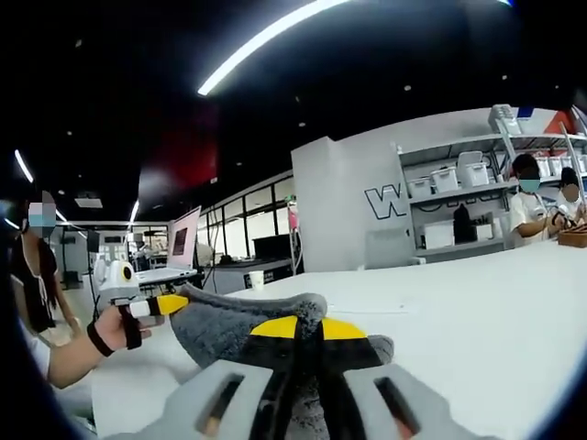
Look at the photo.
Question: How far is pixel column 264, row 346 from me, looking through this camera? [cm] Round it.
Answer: I'd estimate 7 centimeters.

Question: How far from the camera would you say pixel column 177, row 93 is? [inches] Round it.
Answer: Roughly 51 inches from the viewpoint.

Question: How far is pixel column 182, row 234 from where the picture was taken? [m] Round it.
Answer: Around 0.72 meters.

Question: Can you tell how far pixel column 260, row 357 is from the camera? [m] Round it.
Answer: Maybe 0.06 meters.

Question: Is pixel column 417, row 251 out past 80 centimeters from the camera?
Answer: Yes.

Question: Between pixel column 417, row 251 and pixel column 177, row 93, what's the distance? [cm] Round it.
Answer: Straight line: 301 centimeters.

